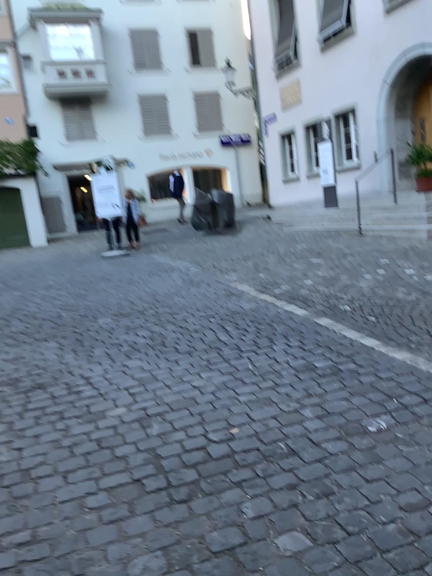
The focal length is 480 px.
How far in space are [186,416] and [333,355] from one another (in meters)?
1.26

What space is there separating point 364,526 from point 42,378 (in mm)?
2543

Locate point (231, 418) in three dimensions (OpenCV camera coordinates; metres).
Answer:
(0.09, 0.77, 2.70)

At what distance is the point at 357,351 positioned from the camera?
11.5ft

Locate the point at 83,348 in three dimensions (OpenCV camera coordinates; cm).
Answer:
(-113, 58, 412)

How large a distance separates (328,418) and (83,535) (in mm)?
1374

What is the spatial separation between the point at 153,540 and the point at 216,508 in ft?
0.94

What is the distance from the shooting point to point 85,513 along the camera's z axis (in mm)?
2023

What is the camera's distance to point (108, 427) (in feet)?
8.95

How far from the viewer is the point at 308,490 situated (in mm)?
2039

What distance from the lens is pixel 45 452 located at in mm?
2525

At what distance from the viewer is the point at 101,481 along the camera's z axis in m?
2.23

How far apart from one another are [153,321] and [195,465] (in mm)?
2535

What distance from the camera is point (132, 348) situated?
4.02m

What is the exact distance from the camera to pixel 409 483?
80.4 inches

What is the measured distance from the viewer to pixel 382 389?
9.51 ft

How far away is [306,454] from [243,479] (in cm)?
35

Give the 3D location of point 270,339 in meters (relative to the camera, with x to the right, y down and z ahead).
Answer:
(0.45, 0.47, 3.92)
